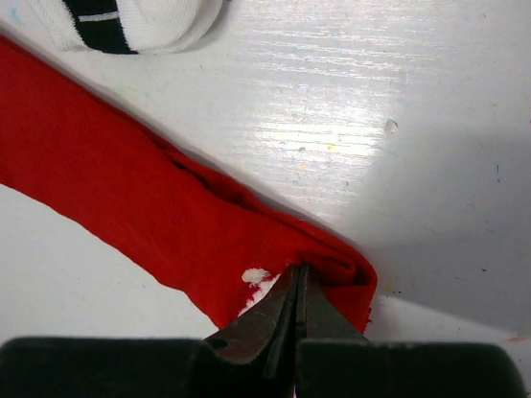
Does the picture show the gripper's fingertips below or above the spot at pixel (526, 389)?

above

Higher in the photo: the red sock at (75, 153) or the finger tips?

the red sock at (75, 153)

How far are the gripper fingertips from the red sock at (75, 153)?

0.117 meters

